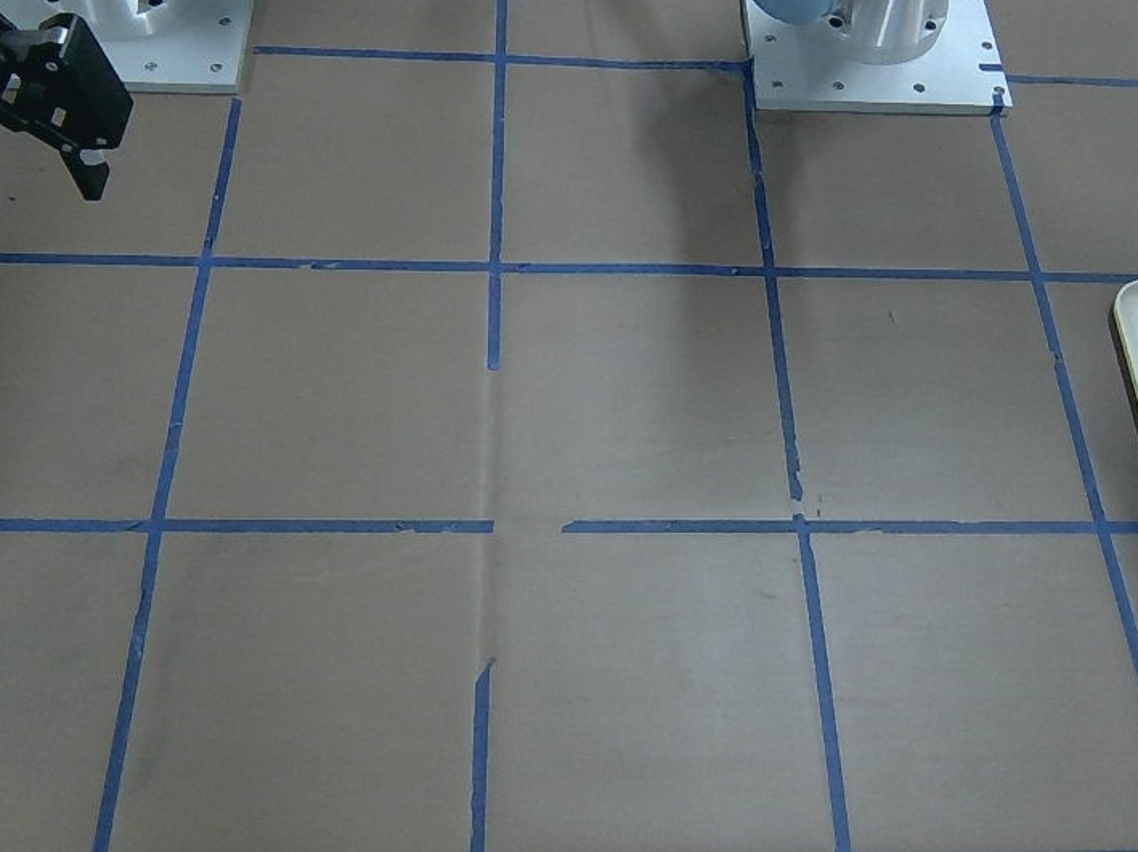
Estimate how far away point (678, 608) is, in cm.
82.9
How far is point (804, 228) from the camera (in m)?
1.006
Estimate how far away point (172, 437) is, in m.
0.879
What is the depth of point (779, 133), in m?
1.060
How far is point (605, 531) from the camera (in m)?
0.853
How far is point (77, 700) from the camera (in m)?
0.776
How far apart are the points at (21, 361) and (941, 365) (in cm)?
75.7
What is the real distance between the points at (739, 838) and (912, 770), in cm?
13.2
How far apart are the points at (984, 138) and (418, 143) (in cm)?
54.0
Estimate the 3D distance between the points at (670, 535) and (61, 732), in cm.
45.1
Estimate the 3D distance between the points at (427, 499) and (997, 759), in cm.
45.2
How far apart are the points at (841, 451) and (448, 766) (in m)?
0.388
